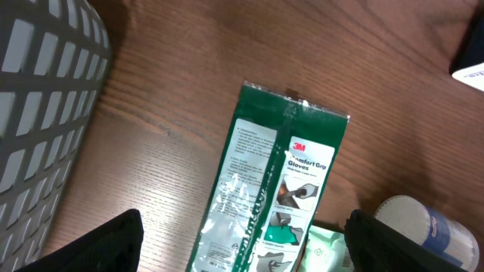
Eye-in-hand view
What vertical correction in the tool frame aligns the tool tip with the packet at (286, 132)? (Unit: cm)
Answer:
down 5.5 cm
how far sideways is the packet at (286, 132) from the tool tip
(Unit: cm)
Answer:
right 5.1 cm
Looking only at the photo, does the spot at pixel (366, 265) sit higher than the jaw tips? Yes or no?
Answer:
no
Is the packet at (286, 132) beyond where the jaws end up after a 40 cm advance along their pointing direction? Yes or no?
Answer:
no
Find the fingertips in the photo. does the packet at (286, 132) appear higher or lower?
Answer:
higher
